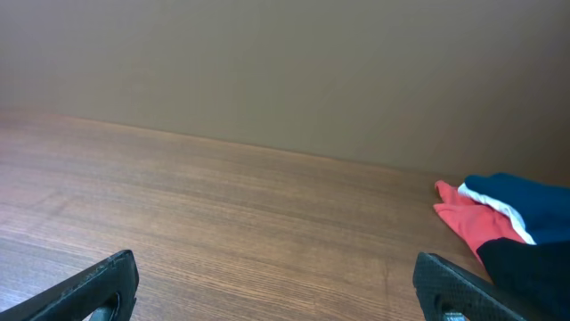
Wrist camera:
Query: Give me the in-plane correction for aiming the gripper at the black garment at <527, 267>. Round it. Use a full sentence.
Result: Aiming the tool tip at the black garment at <527, 267> without moving forward requires 0.27 m right and 0.17 m down.
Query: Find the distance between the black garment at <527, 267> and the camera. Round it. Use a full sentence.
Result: In camera coordinates, the black garment at <527, 267> has a depth of 0.32 m.
